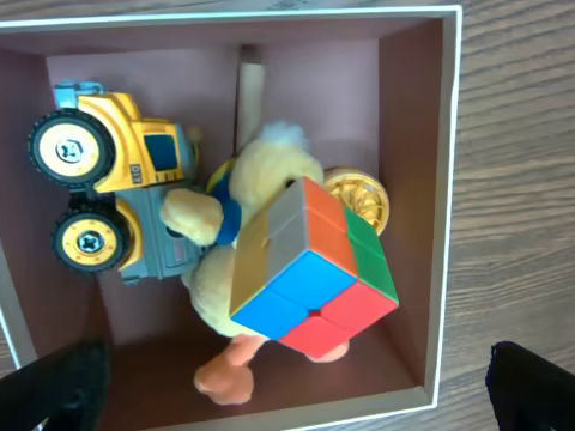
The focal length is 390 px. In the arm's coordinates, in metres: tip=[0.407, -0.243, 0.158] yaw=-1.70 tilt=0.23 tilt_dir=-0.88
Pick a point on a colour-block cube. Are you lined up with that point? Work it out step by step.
Colour-block cube: pixel (314, 289)
Where the gripper would land: (275, 264)
Gap right in the picture ≈ 0.014 m
Gap up in the picture ≈ -0.010 m
Picture right, in the arm's axes = (cos(yaw), sin(yaw)) = (cos(-1.70), sin(-1.70)) = (-0.129, -0.992)
Picture up, in the arm's axes = (-sin(yaw), cos(yaw)) = (0.992, -0.129)
Move = gap right × picture right + gap up × picture up = 0.014 × (-0.129, -0.992) + (-0.010) × (0.992, -0.129) = (-0.012, -0.013) m
Target = tip + move = (0.407, -0.243) + (-0.012, -0.013) = (0.395, -0.256) m
Length of the move = √((-0.012)² + (-0.013)²) = 0.018 m
Lined up (within 0.02 m)? 0.018 < 0.02, so yes
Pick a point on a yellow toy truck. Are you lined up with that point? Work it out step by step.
Yellow toy truck: pixel (116, 155)
Where the gripper would land: (275, 264)
Gap right in the picture ≈ -0.067 m
Gap up in the picture ≈ 0.035 m
Picture right, in the arm's axes = (cos(yaw), sin(yaw)) = (cos(-1.70), sin(-1.70)) = (-0.129, -0.992)
Picture up, in the arm's axes = (-sin(yaw), cos(yaw)) = (0.992, -0.129)
Move = gap right × picture right + gap up × picture up = -0.067 × (-0.129, -0.992) + 0.035 × (0.992, -0.129) = (0.043, 0.062) m
Target = tip + move = (0.407, -0.243) + (0.043, 0.062) = (0.450, -0.181) m
Length of the move = √(0.043² + 0.062²) = 0.075 m
Lined up (within 0.02 m)? 0.075 ≥ 0.02, so no
